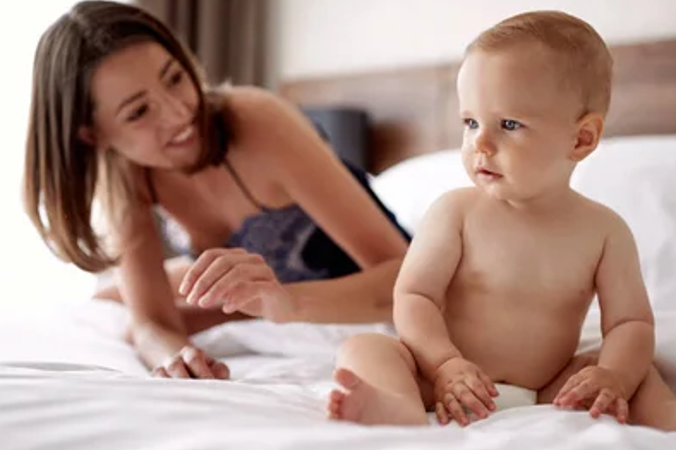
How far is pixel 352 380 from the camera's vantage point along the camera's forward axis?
66 cm

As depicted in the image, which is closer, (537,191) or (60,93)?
(537,191)

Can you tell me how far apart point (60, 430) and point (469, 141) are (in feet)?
1.62

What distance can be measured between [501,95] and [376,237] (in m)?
0.58

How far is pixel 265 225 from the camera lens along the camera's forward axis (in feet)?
4.92

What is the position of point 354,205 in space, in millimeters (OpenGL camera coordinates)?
(28, 34, -1357)

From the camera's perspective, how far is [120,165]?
142cm

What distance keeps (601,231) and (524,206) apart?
9 centimetres

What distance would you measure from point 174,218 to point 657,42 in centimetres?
131

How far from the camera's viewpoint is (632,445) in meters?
0.58

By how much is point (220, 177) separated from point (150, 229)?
0.16m

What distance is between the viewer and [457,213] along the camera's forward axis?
3.02 ft

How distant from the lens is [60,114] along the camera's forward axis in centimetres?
123

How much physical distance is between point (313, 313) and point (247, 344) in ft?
0.94

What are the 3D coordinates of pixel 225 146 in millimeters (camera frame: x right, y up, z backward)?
(-204, 142, -1438)

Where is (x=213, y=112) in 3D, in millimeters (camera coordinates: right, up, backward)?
(-222, 200, -1413)

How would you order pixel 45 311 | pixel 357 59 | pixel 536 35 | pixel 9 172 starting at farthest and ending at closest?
pixel 357 59, pixel 9 172, pixel 45 311, pixel 536 35

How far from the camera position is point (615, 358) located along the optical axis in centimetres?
82

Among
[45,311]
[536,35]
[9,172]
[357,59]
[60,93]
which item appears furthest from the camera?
[357,59]

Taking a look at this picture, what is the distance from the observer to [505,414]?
75 centimetres

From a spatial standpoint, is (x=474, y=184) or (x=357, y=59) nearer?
(x=474, y=184)

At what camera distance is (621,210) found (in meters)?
1.55
